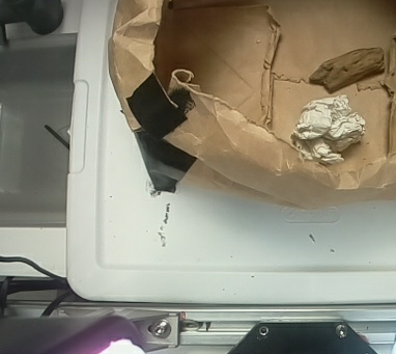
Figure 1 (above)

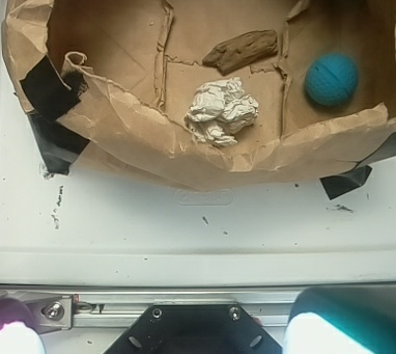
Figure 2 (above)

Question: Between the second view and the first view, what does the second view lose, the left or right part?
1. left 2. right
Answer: 1.

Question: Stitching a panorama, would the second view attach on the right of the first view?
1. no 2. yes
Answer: 2.

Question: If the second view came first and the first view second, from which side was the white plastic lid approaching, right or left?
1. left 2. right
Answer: 1.

